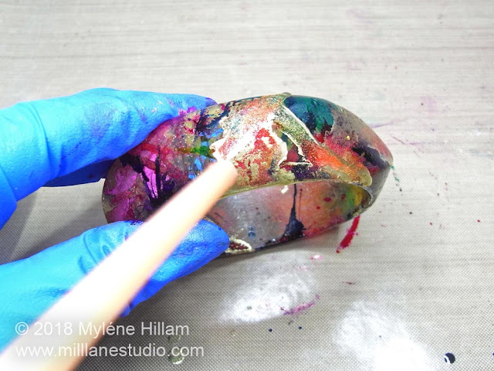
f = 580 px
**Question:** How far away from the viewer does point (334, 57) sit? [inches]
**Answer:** 9.6

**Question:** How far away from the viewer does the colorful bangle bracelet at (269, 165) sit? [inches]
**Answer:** 6.4

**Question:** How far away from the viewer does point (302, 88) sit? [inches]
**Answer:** 9.3

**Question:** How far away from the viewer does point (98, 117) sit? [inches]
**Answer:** 6.7

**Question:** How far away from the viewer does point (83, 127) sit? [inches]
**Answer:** 6.6

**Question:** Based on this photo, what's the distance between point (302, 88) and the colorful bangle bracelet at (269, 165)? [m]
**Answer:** 0.082

